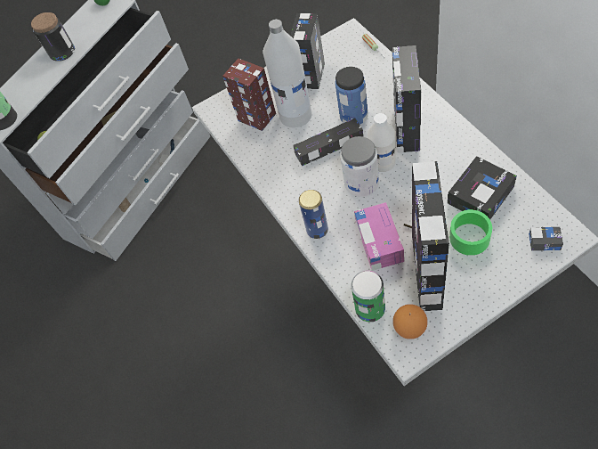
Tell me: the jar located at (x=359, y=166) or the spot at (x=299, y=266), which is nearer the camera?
jar located at (x=359, y=166)
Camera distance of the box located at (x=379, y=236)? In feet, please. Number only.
4.7
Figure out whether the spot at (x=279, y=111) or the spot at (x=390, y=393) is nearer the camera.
spot at (x=279, y=111)
